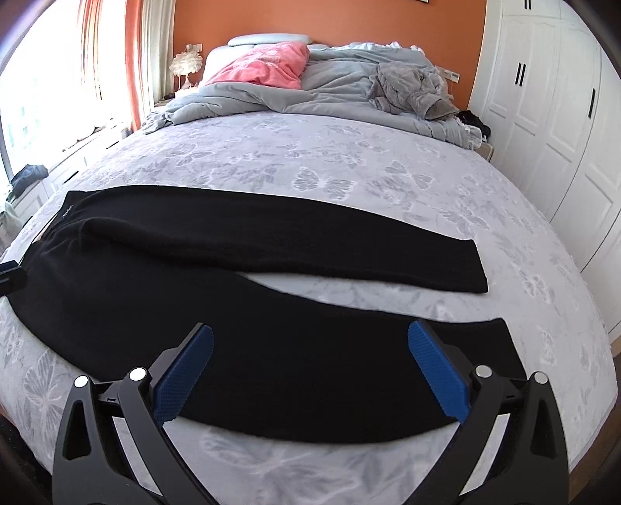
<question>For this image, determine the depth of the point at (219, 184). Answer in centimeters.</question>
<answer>about 43.6 centimeters</answer>
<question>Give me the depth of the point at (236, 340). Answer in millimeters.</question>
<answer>about 217 millimeters</answer>
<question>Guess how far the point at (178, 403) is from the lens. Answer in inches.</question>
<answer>about 2.7 inches</answer>
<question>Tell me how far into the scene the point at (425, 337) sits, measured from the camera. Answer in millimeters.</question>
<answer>about 94 millimeters</answer>
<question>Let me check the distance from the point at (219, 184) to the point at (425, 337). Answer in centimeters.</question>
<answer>about 44.6 centimeters</answer>
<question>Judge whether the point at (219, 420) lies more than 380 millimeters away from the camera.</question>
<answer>no</answer>
